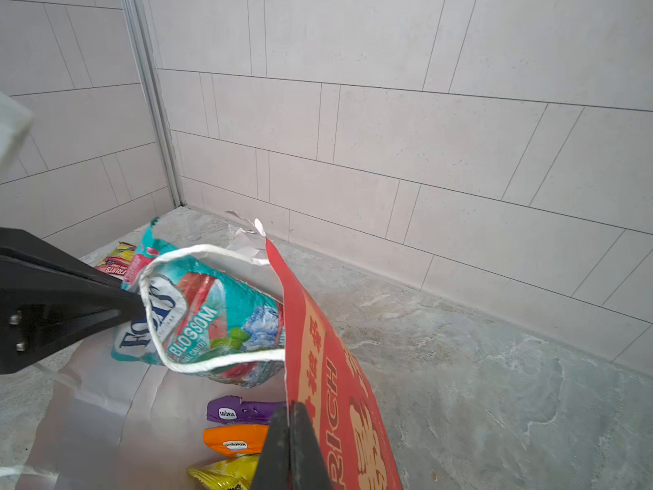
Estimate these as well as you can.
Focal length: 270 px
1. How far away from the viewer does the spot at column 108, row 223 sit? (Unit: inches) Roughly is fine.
The spot at column 108, row 223 sits about 26 in away.
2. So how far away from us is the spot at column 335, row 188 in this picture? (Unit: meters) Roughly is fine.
It's about 0.61 m away.
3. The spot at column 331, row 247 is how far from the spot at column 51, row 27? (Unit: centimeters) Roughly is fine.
Somewhere around 71 cm.
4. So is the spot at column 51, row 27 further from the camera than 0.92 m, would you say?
No.
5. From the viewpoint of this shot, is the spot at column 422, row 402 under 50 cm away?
Yes.
